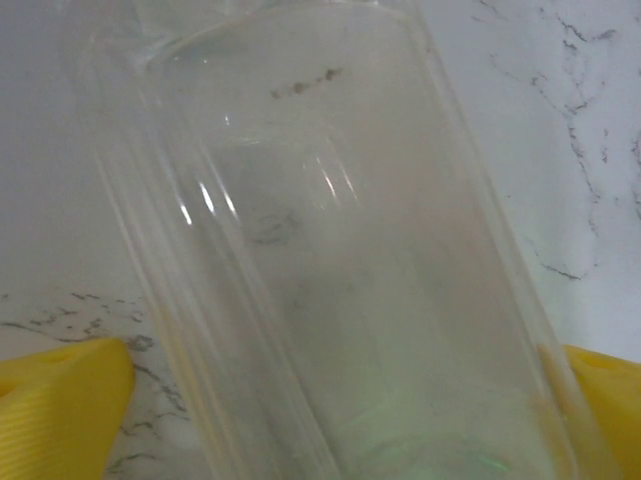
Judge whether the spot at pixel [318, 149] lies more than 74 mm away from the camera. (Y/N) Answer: Y
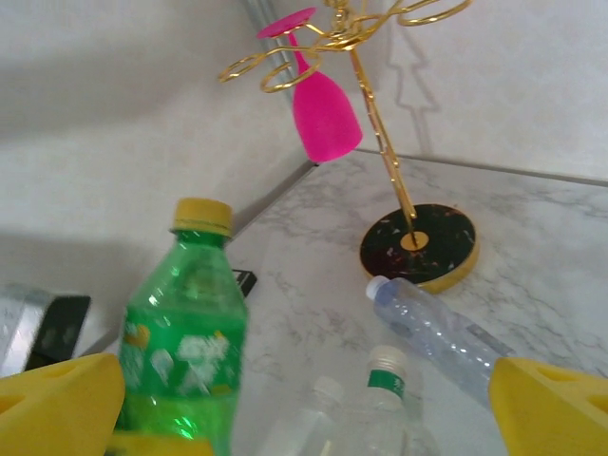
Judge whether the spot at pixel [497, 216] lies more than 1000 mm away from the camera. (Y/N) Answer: N
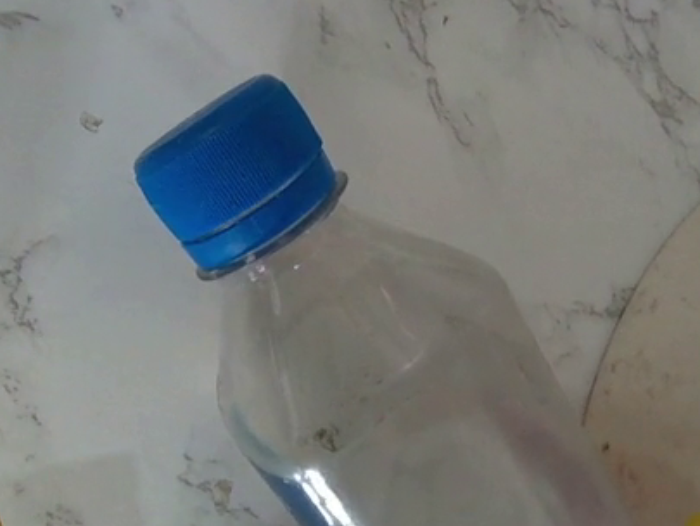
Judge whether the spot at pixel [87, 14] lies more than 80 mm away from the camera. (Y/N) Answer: Y
